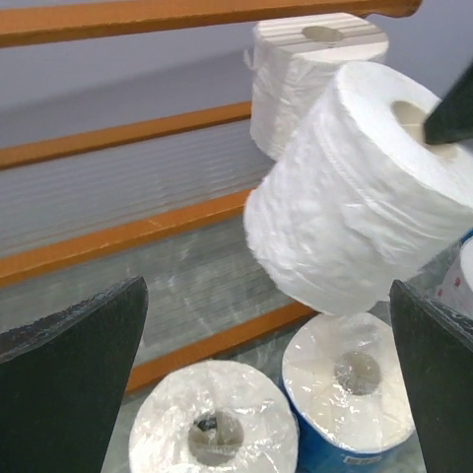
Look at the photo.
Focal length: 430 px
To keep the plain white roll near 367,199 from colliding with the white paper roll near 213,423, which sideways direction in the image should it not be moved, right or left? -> left
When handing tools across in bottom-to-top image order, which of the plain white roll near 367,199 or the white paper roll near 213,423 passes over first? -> the white paper roll
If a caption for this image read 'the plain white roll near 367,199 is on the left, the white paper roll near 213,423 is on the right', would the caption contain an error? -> yes
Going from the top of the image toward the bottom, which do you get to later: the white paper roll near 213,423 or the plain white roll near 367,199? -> the white paper roll
